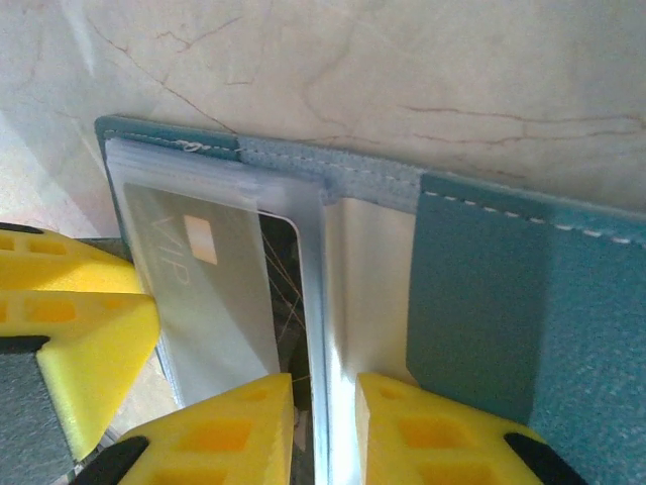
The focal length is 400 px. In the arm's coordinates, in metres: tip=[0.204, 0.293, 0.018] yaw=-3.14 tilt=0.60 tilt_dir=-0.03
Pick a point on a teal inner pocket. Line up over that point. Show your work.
Teal inner pocket: pixel (485, 303)
Going straight down, the gripper lands at: (324, 393)
Offset right in the picture ≈ 0.030 m
Offset up in the picture ≈ 0.035 m
Picture right, in the arm's axes = (cos(yaw), sin(yaw)) = (cos(-3.14), sin(-3.14)) = (-1.000, -0.002)
Picture up, in the arm's axes = (-sin(yaw), cos(yaw)) = (0.002, -1.000)
Move = offset right × picture right + offset up × picture up = 0.030 × (-1.000, -0.002) + 0.035 × (0.002, -1.000) = (-0.030, -0.035) m
Target = tip + move = (0.204, 0.293) + (-0.030, -0.035) = (0.174, 0.258) m
Length of the move = √((-0.030)² + (-0.035)²) = 0.046 m
Lined up before the move (within 0.02 m)? 0.046 ≥ 0.02, so no
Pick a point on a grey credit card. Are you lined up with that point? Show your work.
Grey credit card: pixel (202, 273)
Going straight down, the gripper lands at: (324, 393)
Offset right in the picture ≈ -0.032 m
Offset up in the picture ≈ 0.024 m
Picture right, in the arm's axes = (cos(yaw), sin(yaw)) = (cos(-3.14), sin(-3.14)) = (-1.000, -0.002)
Picture up, in the arm's axes = (-sin(yaw), cos(yaw)) = (0.002, -1.000)
Move = offset right × picture right + offset up × picture up = -0.032 × (-1.000, -0.002) + 0.024 × (0.002, -1.000) = (0.032, -0.024) m
Target = tip + move = (0.204, 0.293) + (0.032, -0.024) = (0.236, 0.269) m
Length of the move = √(0.032² + (-0.024)²) = 0.040 m
Lined up (within 0.02 m)? 0.040 ≥ 0.02, so no
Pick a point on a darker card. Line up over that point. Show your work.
Darker card: pixel (281, 293)
Going straight down, the gripper lands at: (324, 393)
Offset right in the picture ≈ -0.009 m
Offset up in the picture ≈ 0.026 m
Picture right, in the arm's axes = (cos(yaw), sin(yaw)) = (cos(-3.14), sin(-3.14)) = (-1.000, -0.002)
Picture up, in the arm's axes = (-sin(yaw), cos(yaw)) = (0.002, -1.000)
Move = offset right × picture right + offset up × picture up = -0.009 × (-1.000, -0.002) + 0.026 × (0.002, -1.000) = (0.009, -0.026) m
Target = tip + move = (0.204, 0.293) + (0.009, -0.026) = (0.213, 0.267) m
Length of the move = √(0.009² + (-0.026)²) = 0.028 m
Lined up before the move (within 0.02 m)? 0.028 ≥ 0.02, so no
